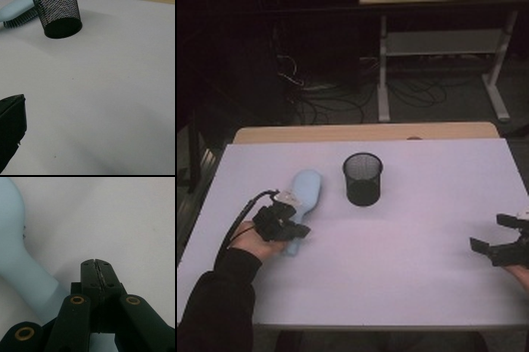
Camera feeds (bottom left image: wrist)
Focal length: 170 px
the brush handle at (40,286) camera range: 95 millimeters.
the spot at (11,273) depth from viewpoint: 106 millimeters.
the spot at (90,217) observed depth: 144 millimeters.
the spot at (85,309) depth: 63 millimeters.
